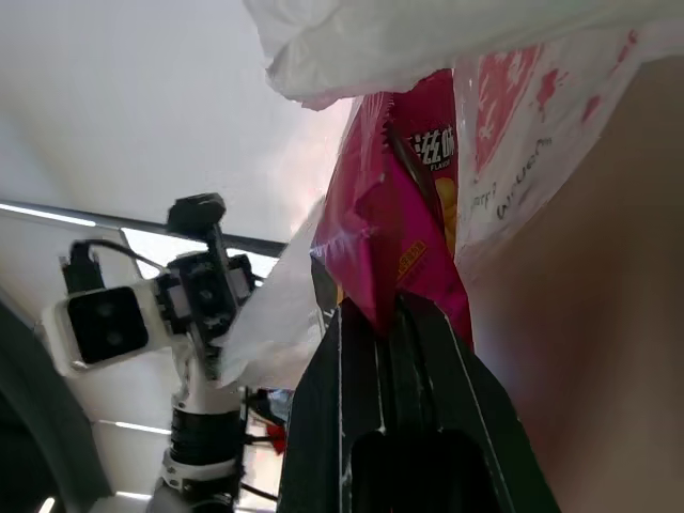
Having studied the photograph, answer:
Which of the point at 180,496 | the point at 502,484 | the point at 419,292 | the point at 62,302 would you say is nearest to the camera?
the point at 502,484

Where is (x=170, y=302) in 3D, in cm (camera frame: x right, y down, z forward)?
(-10.0, 2.8, 24.8)

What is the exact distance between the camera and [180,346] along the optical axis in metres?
0.26

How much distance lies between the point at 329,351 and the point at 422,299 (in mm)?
20

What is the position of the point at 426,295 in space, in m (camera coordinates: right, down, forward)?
(0.021, 0.010, 0.101)

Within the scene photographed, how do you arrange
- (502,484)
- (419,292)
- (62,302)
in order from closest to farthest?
(502,484) < (419,292) < (62,302)

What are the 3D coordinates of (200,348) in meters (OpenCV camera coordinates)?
(-0.084, 0.057, 0.253)

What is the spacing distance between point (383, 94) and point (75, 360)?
0.21 metres

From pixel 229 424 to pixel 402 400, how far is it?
28.9 centimetres

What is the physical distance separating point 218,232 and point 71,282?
87 mm

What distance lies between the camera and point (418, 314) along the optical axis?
75mm

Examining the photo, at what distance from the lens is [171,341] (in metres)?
0.25

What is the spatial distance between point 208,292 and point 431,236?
18.4 centimetres

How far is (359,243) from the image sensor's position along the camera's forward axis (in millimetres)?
72

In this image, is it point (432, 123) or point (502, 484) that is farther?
point (432, 123)

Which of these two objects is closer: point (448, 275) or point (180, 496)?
point (448, 275)

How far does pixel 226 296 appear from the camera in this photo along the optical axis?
253 millimetres

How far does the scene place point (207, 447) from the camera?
309 millimetres

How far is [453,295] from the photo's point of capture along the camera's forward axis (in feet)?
0.34

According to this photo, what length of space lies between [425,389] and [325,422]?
1.6 centimetres

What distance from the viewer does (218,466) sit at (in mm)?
315

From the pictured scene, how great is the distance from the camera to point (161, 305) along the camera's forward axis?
0.25 m
